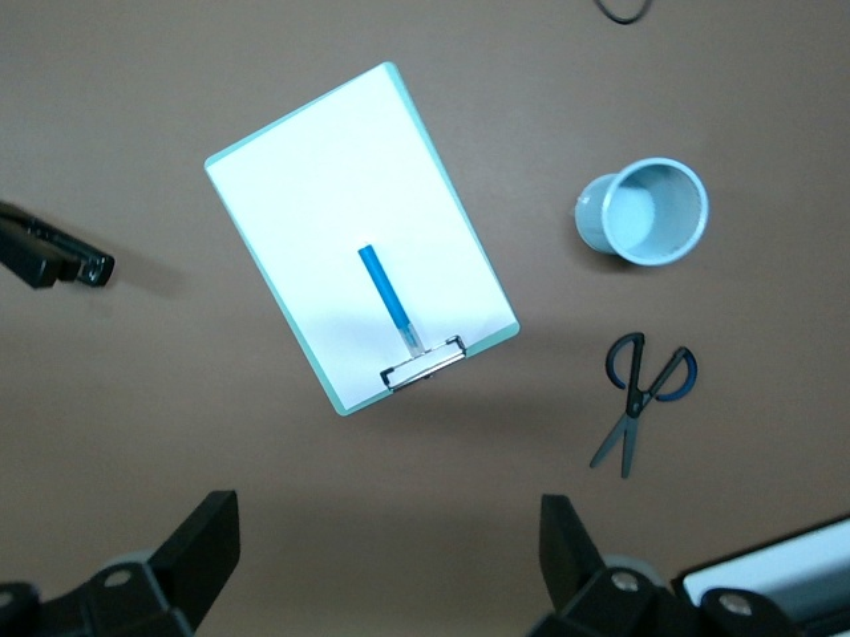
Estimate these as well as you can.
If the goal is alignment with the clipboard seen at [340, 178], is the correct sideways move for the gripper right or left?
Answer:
Left.
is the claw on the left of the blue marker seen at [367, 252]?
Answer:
No.
